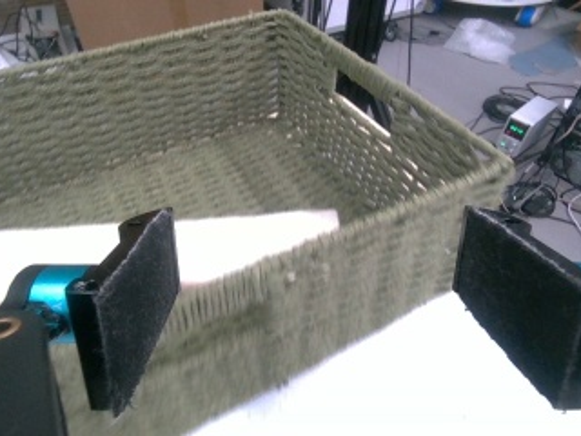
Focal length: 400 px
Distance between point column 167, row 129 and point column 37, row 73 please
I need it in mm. 118 mm
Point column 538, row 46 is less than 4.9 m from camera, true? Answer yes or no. yes
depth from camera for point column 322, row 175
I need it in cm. 37.9 cm
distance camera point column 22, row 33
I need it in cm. 165.9 cm
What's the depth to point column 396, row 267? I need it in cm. 22.8 cm
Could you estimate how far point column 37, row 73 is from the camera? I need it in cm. 29.5 cm
